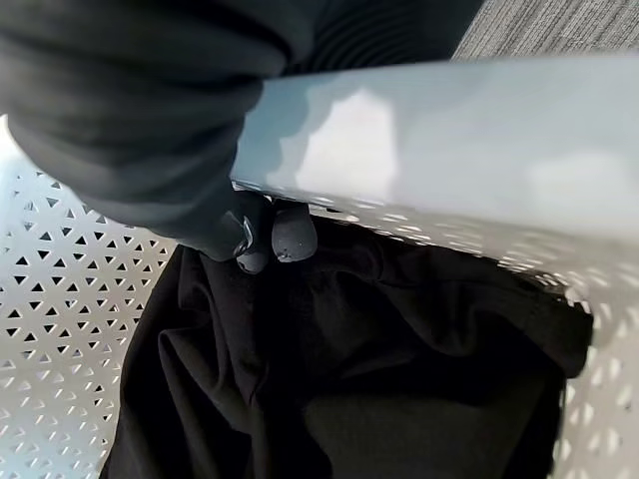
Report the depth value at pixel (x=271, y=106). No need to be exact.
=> 7 cm
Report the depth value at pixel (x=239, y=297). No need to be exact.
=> 12 cm
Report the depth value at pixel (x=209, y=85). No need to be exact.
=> 6 cm
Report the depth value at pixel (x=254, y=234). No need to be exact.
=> 11 cm
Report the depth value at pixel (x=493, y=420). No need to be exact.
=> 10 cm
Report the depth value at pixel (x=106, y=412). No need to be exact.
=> 22 cm
